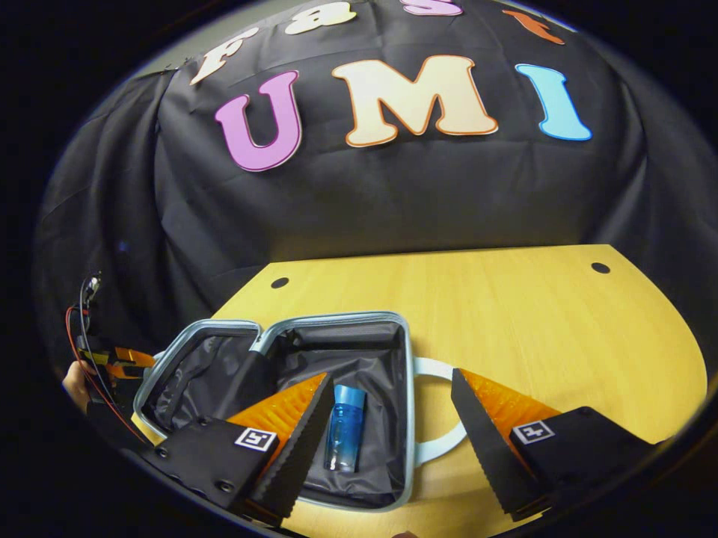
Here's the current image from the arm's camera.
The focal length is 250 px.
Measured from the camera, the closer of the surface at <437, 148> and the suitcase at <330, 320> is the suitcase at <330, 320>.
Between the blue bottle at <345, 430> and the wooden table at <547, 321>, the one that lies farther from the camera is the wooden table.
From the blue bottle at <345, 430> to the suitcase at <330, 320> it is 19.0 cm.
